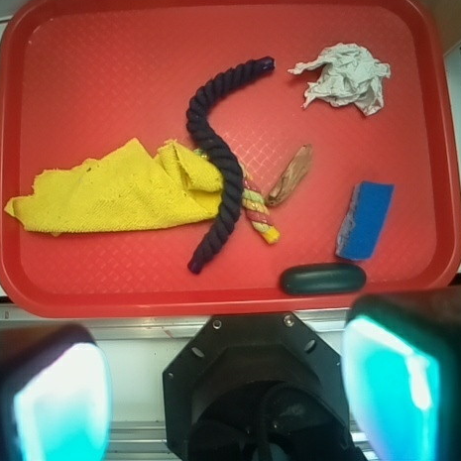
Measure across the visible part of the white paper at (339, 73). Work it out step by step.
True span: about 5.5 cm
Edge pixels: (335, 106), (343, 43)
Apparent span = sqrt((343 - 335)^2 + (106 - 43)^2) = 64 px
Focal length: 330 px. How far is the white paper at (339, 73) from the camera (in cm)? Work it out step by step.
Depth = focal length * true span / apparent span = 330 * 5.5 / 64 = 28.4 cm
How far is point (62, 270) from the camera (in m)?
0.287
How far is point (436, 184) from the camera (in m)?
0.295
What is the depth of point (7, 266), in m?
0.274
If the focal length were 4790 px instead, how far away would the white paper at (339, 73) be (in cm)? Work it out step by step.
Depth = focal length * true span / apparent span = 4790 * 5.5 / 64 = 411.6 cm
